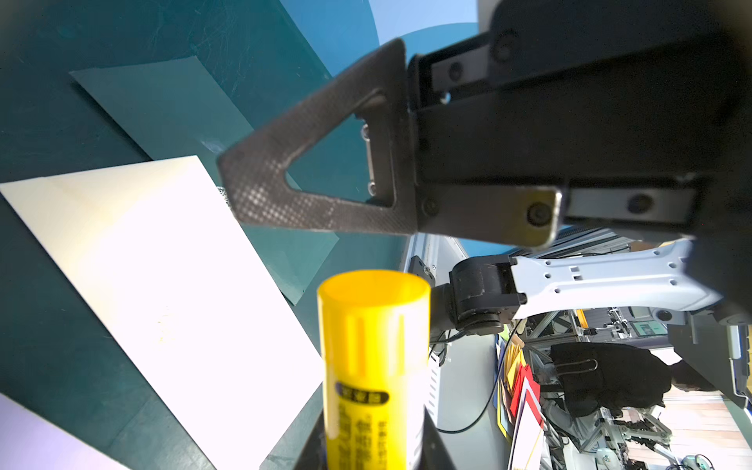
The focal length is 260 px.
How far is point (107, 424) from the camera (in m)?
0.143
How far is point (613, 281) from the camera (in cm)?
29.9
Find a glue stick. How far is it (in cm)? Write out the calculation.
Position in the image: (361, 394)
Edge pixels: (325, 370), (427, 370)
Span in pixels = 427 - 325 = 102 px
Actual span ≈ 2.5 cm
Depth = focal length * actual span / span in pixels = 260 * 2.5 / 102 = 6.4 cm
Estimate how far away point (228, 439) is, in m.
0.182
